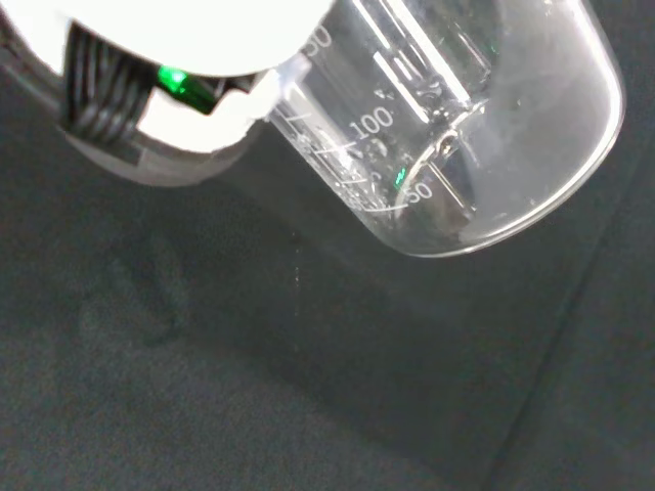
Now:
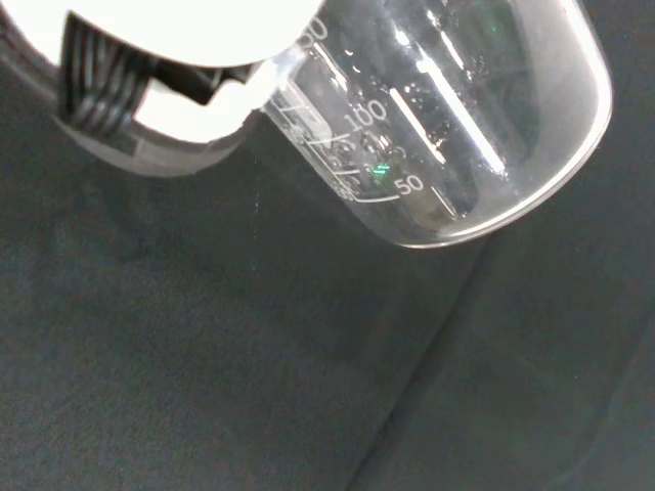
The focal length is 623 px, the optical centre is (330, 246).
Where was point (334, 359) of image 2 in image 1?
[394, 453]
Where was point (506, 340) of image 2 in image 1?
[598, 428]
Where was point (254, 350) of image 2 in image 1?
[301, 443]
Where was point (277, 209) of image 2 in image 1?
[320, 283]
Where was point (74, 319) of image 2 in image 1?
[100, 410]
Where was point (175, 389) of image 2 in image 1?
[213, 489]
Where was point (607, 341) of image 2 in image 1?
out of view
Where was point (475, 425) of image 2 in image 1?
out of view
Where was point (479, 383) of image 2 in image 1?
[571, 480]
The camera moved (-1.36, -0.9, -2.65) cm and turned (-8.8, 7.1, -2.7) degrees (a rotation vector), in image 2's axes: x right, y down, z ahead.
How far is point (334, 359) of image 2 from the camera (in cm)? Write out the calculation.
In image 1: (394, 453)
Lens distortion: small
Without the rotation = (394, 453) rotated by (8.8, -7.1, 2.7) degrees = (308, 351)
Parallax in x = 308 - 334 = -26 px
Pixels from centre = 308 - 330 = -22 px
Depth = (focal length · move right - pixels from centre · move ahead) / parallax = (623 · (-1.36) - (-22) · (-2.65)) / (-26) = (-847.28 - 58.3) / (-26) = -905.58 / (-26) = 34.8 cm
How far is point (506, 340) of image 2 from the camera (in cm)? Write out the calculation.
In image 1: (598, 428)
Lens distortion: small
Without the rotation = (598, 428) rotated by (8.8, -7.1, 2.7) degrees = (498, 332)
Parallax in x = 498 - 506 = -8 px, too small to triangulate
Estimated depth ≈ 42.2 cm
